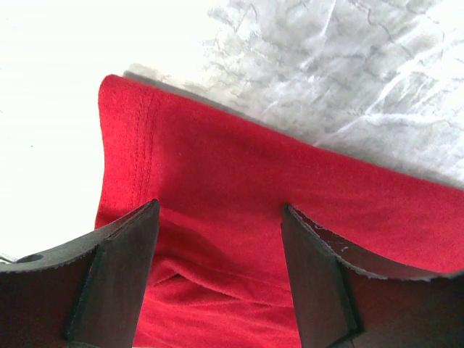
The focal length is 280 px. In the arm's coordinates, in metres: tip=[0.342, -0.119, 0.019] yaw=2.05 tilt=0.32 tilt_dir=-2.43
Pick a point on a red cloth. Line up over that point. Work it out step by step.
Red cloth: pixel (221, 173)
Where the gripper would land: (220, 204)
Error right in the picture ≈ 0.001 m
Error up in the picture ≈ 0.020 m
Picture right, in the arm's axes = (cos(yaw), sin(yaw)) = (cos(2.05), sin(2.05)) = (-0.461, 0.887)
Picture up, in the arm's axes = (-sin(yaw), cos(yaw)) = (-0.887, -0.461)
Move = error right × picture right + error up × picture up = 0.001 × (-0.461, 0.887) + 0.020 × (-0.887, -0.461) = (-0.018, -0.008) m
Goal = tip + move = (0.342, -0.119) + (-0.018, -0.008) = (0.324, -0.127) m
Length of the move = √((-0.018)² + (-0.008)²) = 0.01970 m
Lined up already (within 0.02 m)? 0.01970 < 0.02, so yes
